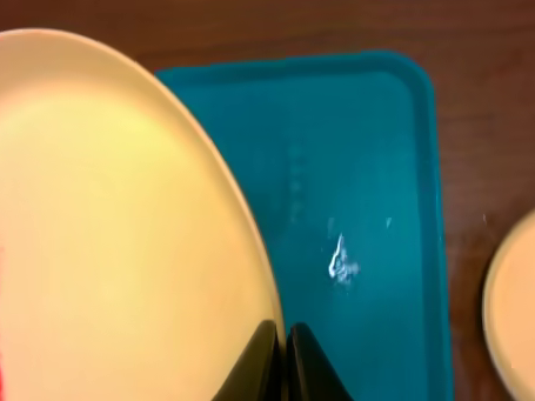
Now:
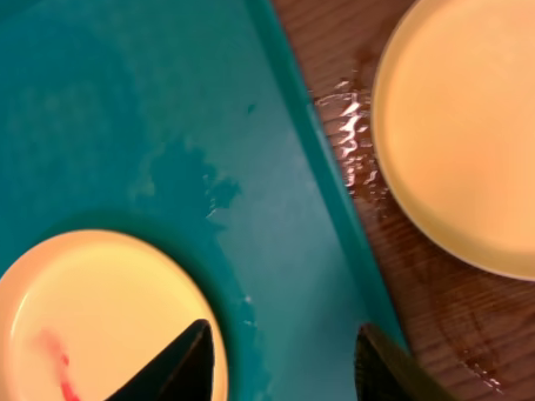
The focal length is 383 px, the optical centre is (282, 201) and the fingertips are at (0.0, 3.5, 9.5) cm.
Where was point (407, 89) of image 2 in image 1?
[514, 265]
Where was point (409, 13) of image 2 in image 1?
out of view
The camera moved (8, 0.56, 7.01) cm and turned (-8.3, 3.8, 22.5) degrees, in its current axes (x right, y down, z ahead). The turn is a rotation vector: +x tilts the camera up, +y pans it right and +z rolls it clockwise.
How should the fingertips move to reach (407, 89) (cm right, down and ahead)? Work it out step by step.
In image 1: (514, 265)
Lens distortion: small
Without the rotation = (514, 265) rotated by (8.3, -3.8, -22.5) degrees = (478, 124)
Parallax in x = 478 - 407 = 71 px
Pixels from centre = 478 - 282 = 196 px
Depth = (focal length · move right - pixels from centre · move ahead) / parallax = (383 · 8 - 196 · 7.01) / 71 = (3064 - 1373.96) / 71 = 1690.04 / 71 = 23.8 cm
Right of the camera = (x - centre x) · depth / focal length = (407 - 282) · 23.8 / 383 = 7.8 cm
Down from the camera = (y - centre y) · depth / focal length = (89 - 201) · 23.8 / 383 = -7.0 cm
Offset = (right, down, depth) - fingertips = (7.8, -7.0, 23.8) - (0.0, 3.5, 9.5) = (7.8, -10.5, 14.3) cm
Between the fingers? no
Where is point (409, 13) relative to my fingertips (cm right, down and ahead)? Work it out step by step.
In image 1: out of view, so can't triangulate
Estimated depth ≈ 22.3 cm
Right of the camera ≈ 7.5 cm
Down from the camera ≈ -11.1 cm
Offset = (right, down, depth) - fingertips = (7.5, -11.1, 22.3) - (0.0, 3.5, 9.5) = (7.5, -14.6, 12.8) cm
Between the fingers? no
